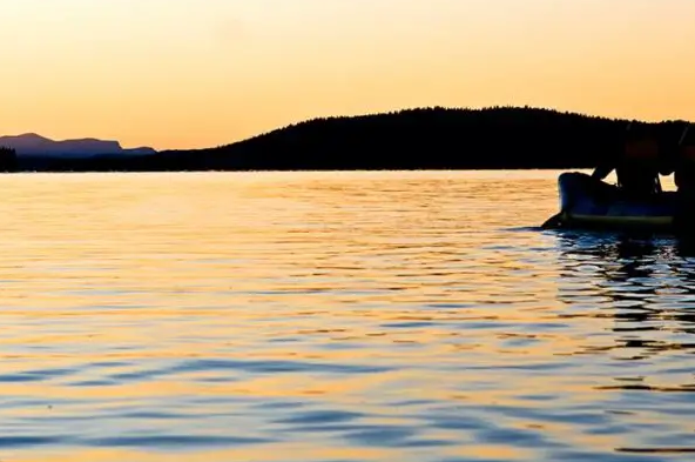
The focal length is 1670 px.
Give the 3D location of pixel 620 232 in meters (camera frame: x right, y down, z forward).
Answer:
(6.98, 0.03, 42.58)

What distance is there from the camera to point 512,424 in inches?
505

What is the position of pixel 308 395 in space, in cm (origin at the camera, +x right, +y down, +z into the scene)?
(-34, 143, 1462)

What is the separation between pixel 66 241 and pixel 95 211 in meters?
23.2

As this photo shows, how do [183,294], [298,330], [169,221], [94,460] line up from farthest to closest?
1. [169,221]
2. [183,294]
3. [298,330]
4. [94,460]

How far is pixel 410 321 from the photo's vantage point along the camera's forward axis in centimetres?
2141

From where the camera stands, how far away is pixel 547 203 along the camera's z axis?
71487 millimetres

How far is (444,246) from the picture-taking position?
38964 millimetres

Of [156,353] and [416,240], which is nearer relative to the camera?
[156,353]

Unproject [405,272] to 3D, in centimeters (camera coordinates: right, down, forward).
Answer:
(106, 75, 3049)

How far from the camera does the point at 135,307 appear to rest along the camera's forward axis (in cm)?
2365

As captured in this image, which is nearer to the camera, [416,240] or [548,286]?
[548,286]

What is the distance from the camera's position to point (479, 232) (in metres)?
45.6

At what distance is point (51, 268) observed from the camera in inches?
1255

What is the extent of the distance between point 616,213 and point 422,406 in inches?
1153

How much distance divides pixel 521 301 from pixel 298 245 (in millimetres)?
15940

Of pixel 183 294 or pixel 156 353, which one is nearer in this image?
pixel 156 353

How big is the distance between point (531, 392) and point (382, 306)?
901cm

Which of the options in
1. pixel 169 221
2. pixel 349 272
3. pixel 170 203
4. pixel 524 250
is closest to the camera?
pixel 349 272

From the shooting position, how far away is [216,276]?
1150 inches

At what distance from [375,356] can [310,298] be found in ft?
24.7

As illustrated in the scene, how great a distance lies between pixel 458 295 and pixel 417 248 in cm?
1293

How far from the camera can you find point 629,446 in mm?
11852
